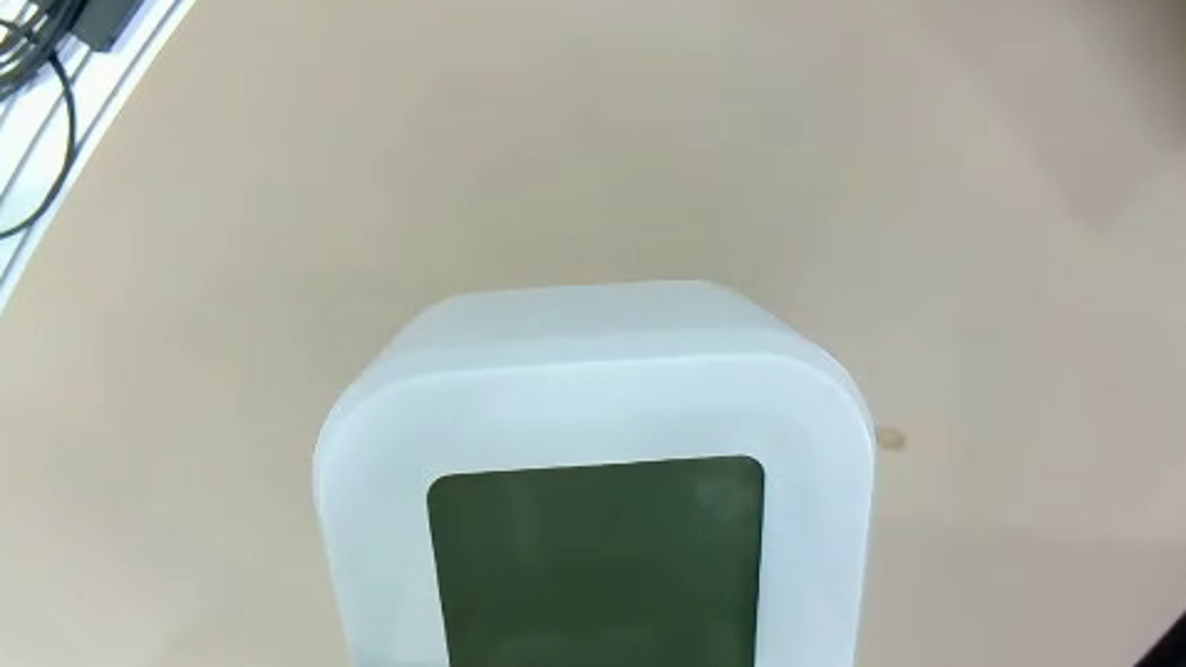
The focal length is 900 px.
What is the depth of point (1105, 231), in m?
0.366
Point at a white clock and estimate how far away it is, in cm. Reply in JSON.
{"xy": [596, 492], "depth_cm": 9.7}
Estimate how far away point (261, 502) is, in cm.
39.8
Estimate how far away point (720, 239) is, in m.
0.365
